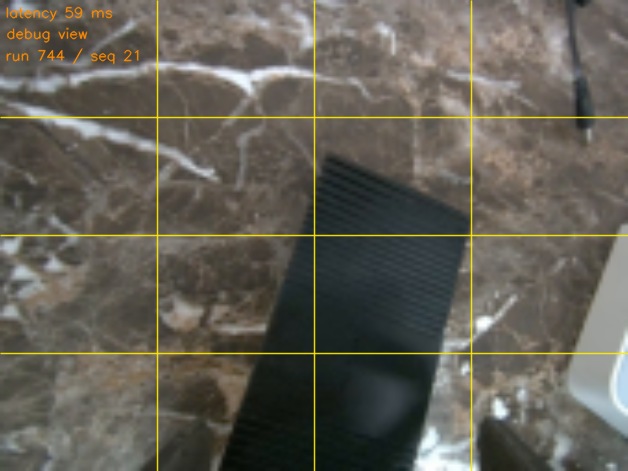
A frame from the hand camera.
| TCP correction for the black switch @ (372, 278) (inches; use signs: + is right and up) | [0.5, 1.3] |
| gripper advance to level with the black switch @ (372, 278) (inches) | 1.6 |
